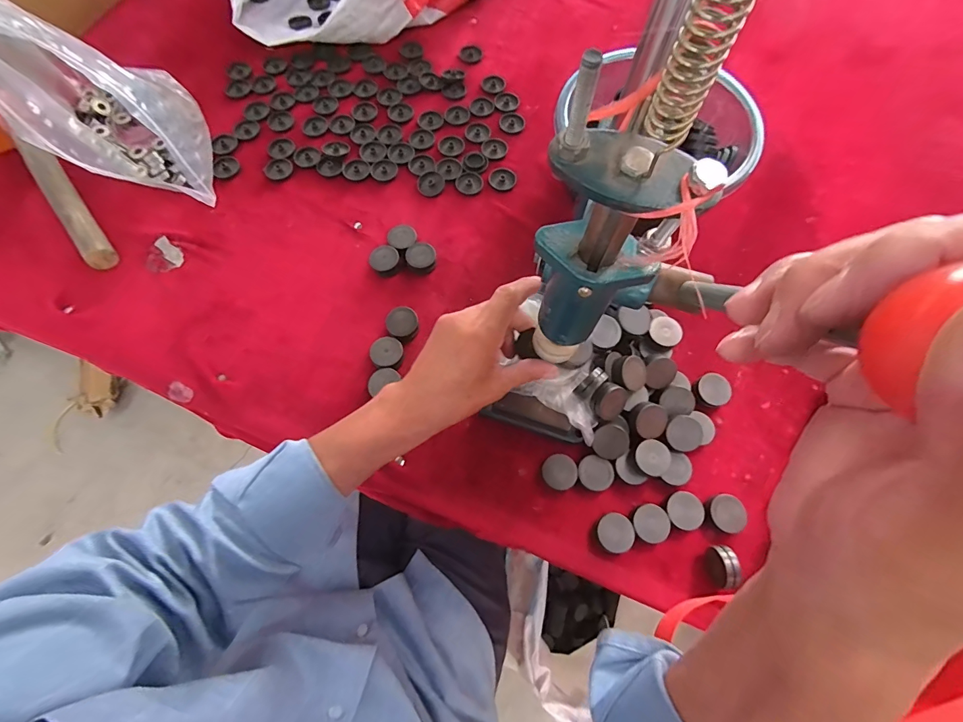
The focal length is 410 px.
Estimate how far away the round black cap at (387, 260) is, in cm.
45.9
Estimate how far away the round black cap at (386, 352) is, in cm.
41.8
